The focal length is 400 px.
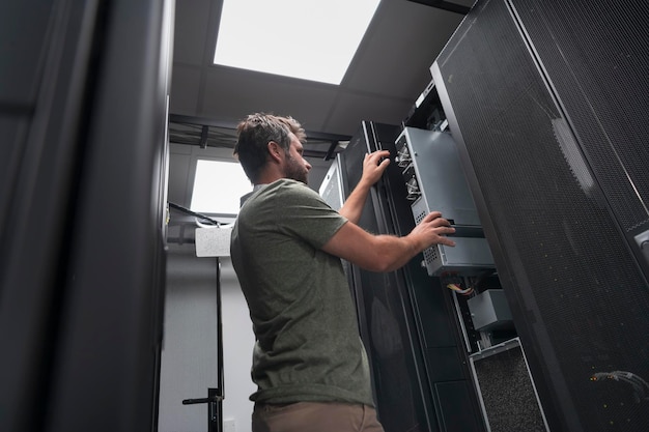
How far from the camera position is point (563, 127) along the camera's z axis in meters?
0.79

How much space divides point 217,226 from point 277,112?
34.5 inches

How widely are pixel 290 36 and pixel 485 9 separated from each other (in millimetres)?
1275

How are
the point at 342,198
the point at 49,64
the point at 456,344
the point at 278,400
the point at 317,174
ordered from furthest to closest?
the point at 317,174 > the point at 342,198 > the point at 456,344 > the point at 278,400 > the point at 49,64

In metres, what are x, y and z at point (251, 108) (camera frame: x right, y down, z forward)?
(-0.46, -0.68, 2.54)

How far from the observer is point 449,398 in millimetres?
1155

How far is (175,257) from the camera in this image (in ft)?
9.44

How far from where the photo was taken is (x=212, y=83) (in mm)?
2338

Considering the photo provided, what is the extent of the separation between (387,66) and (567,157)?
5.86 feet

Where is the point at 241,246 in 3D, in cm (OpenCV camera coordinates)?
(-21, 7, 100)

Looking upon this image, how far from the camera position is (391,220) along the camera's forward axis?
1387mm

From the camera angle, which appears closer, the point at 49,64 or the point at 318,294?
the point at 49,64

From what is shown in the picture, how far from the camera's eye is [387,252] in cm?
98

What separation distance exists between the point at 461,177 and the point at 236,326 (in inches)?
100.0

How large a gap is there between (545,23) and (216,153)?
2.36 metres

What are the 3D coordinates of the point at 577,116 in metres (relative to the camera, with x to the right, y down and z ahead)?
(0.48, -0.19, 0.76)

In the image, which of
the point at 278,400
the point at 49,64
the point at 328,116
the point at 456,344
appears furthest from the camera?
the point at 328,116

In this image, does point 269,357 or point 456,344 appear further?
point 456,344

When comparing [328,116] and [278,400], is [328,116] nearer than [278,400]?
No

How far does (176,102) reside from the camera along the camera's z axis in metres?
2.43

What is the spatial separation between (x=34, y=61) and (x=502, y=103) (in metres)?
0.98

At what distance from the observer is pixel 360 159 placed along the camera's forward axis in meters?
1.62

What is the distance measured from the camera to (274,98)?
2.48 meters
